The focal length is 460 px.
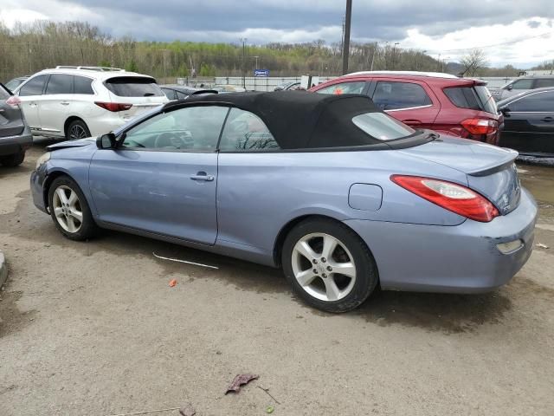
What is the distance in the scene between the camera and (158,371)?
2697 millimetres

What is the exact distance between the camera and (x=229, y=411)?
7.82 ft

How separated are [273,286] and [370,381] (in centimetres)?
137

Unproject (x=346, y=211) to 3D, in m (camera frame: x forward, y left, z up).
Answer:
(3.03, -0.45, -0.03)

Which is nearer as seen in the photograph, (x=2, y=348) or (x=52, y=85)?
(x=2, y=348)

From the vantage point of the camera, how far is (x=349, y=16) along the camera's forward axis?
48.4ft

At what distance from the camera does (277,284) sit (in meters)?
3.83

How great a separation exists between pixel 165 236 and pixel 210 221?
1.87ft

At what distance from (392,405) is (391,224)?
105 centimetres

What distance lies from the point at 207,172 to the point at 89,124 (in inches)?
246

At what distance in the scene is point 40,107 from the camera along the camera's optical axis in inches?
385

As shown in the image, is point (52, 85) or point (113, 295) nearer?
point (113, 295)

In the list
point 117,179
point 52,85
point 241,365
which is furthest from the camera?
point 52,85

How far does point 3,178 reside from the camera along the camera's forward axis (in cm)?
771

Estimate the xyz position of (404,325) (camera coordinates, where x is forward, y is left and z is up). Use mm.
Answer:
(3178, -874, -803)

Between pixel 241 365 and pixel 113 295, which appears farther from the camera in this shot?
pixel 113 295

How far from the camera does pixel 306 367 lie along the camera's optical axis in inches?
107

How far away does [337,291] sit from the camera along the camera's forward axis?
324 cm

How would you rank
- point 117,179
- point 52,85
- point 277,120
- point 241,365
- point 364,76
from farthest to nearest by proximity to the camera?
point 52,85 → point 364,76 → point 117,179 → point 277,120 → point 241,365

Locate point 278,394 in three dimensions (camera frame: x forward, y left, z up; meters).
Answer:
(2.49, -0.01, -1.00)

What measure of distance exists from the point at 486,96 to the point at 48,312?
6.48 m

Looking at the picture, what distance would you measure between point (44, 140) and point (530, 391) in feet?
39.2

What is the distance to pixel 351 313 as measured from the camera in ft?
10.9
